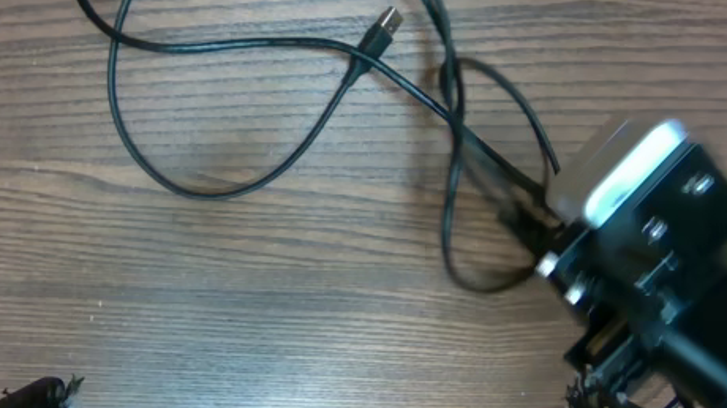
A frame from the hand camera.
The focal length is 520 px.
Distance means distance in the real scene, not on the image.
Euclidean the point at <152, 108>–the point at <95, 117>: 3.3cm
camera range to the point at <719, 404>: 20.1cm
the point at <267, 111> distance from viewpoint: 30.4cm
